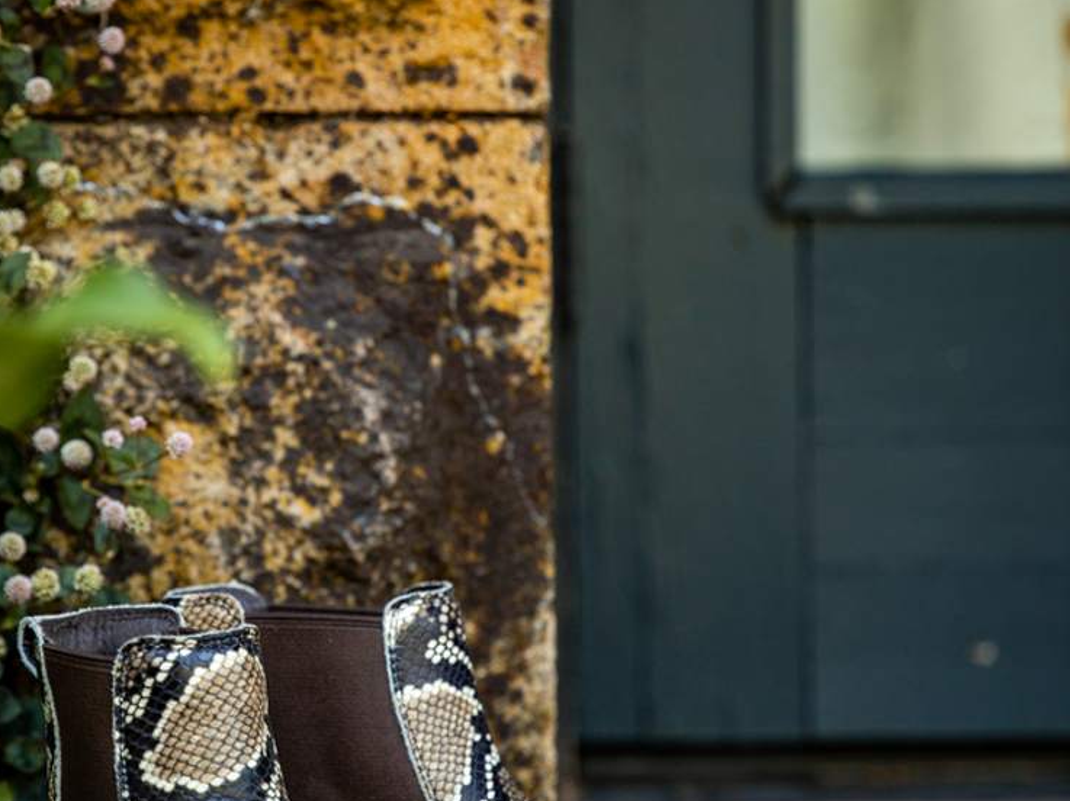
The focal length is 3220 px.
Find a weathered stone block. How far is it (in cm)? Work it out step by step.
Pixel: (359, 364)
Edges: (222, 119), (549, 788)
Size in pixels = √((549 − 222)² + (788 − 119)²) = 745 px
Actual size ≈ 40.1 cm
Depth = focal length × actual size / size in pixels = 3220 × 40.1 / 745 = 173.3 cm
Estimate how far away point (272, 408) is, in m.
1.720
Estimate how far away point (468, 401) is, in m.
1.762
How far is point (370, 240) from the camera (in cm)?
173.7
